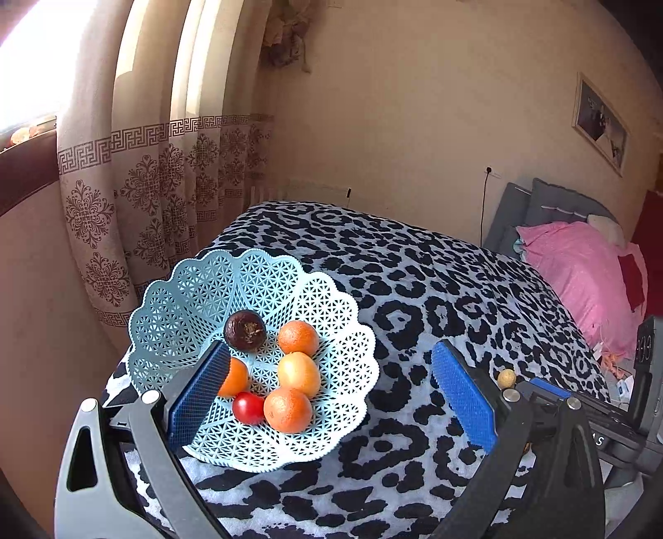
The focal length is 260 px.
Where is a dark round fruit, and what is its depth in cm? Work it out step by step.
Position in the image: (245, 331)
Edges: (227, 319), (264, 343)
Size in the image = sqrt((264 - 227)**2 + (343 - 319)**2) = 44 px
Physical size ~ 4.1 cm
Depth = focal length * physical size / size in the image = 260 * 4.1 / 44 = 24.2 cm
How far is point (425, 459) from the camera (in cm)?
17.8
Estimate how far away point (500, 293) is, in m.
0.419
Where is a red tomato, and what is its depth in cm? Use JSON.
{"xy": [248, 409], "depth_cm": 17.5}
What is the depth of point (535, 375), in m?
0.266
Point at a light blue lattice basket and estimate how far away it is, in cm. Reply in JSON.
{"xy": [332, 290], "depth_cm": 27.1}
